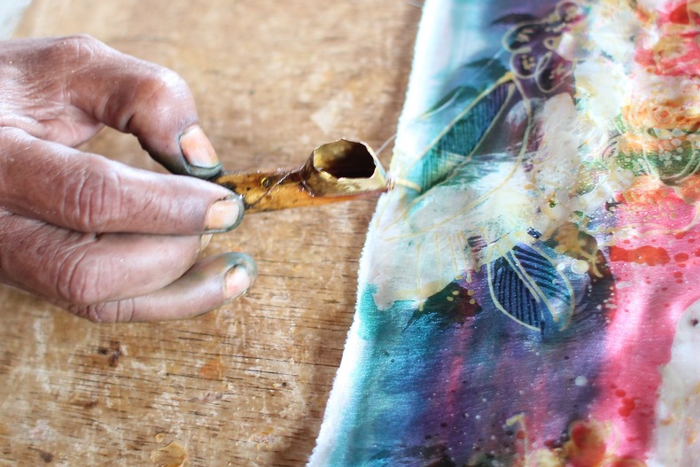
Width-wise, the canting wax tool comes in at 1.8 cm.
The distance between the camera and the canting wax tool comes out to 29.5 cm.
